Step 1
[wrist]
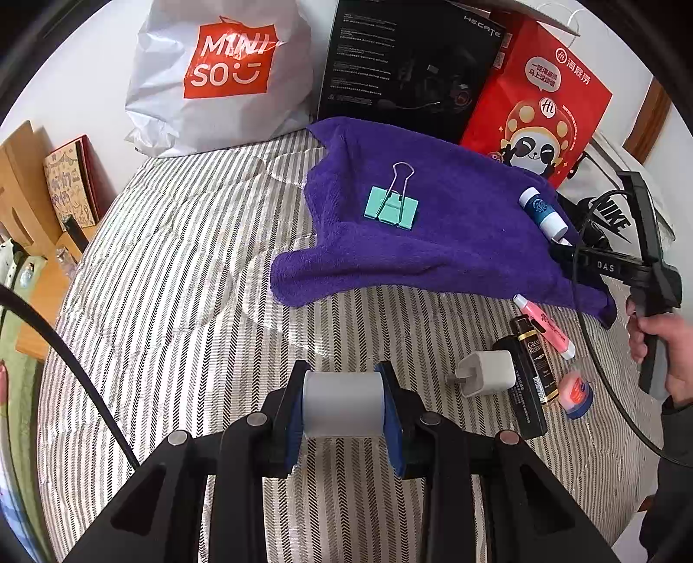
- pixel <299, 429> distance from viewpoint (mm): 88
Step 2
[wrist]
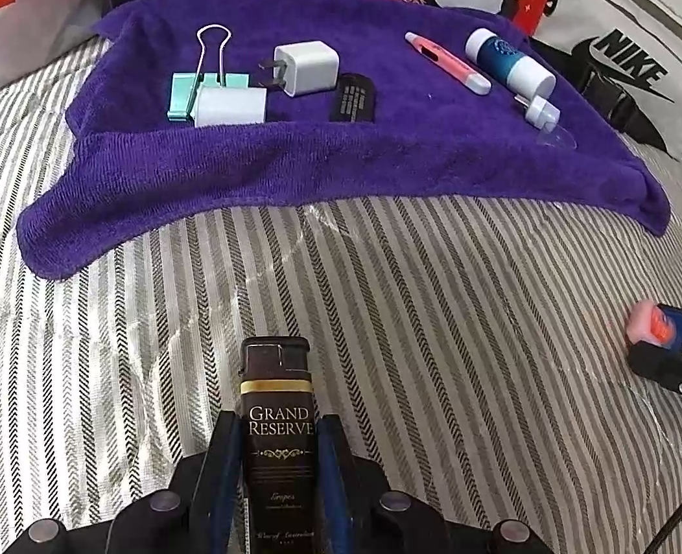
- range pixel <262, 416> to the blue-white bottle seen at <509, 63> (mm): 312
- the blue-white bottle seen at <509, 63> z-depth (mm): 268
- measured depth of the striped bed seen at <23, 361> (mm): 112
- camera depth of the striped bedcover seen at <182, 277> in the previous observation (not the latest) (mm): 168
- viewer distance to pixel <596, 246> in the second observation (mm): 209
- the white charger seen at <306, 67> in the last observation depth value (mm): 200
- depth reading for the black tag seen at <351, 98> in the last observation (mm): 204
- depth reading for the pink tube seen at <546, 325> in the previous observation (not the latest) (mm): 185
